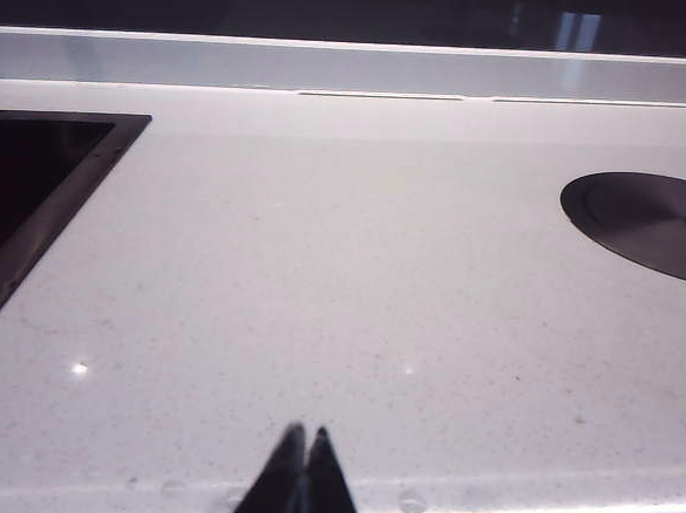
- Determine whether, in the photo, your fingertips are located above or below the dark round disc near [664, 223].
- The fingertips appear below the dark round disc near [664, 223] in the photo.
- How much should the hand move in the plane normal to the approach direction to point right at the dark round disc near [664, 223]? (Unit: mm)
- The gripper should go 222 mm to the right and 98 mm down.
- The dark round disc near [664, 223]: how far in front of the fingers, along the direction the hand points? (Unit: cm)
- About 27.3 cm, forward only.
